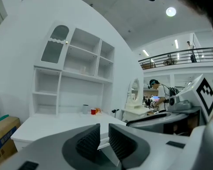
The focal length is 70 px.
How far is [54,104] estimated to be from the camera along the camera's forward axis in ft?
2.272

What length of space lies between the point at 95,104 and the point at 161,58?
17.165 ft

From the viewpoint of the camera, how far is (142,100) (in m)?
2.147

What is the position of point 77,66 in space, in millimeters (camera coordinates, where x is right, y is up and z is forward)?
(-424, 287, 927)

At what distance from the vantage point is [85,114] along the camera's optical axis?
819 millimetres

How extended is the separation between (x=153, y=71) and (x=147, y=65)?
705mm

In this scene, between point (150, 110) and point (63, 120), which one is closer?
point (63, 120)

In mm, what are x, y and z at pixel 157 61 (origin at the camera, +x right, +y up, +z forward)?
(3595, 1761, 3975)

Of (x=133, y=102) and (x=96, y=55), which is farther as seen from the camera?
(x=133, y=102)

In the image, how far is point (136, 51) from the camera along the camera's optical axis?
16.884 feet

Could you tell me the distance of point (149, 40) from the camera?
399.4 cm

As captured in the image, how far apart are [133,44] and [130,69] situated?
4516 mm

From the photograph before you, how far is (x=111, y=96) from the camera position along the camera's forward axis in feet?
3.182

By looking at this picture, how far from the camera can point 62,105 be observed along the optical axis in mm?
764

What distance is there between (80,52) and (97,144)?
3.100 ft

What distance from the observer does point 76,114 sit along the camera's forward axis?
2.486 feet

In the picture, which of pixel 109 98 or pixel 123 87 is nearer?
pixel 109 98
